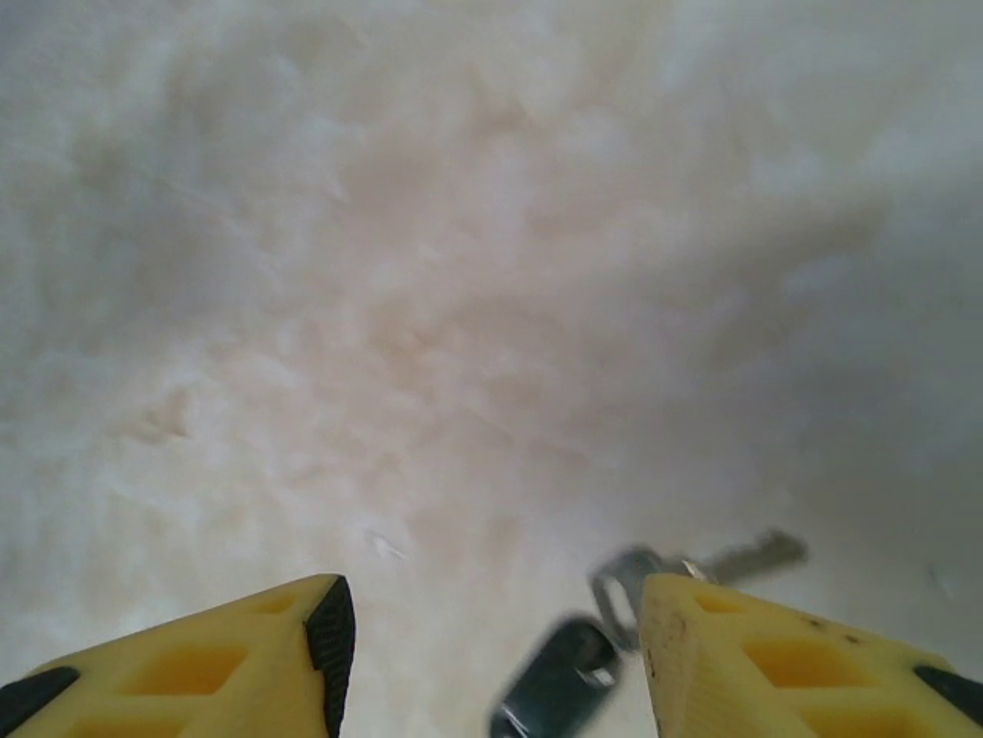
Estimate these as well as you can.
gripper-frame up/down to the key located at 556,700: 7 cm down
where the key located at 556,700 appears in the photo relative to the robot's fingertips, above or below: below
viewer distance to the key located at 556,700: 15 cm
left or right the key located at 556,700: right
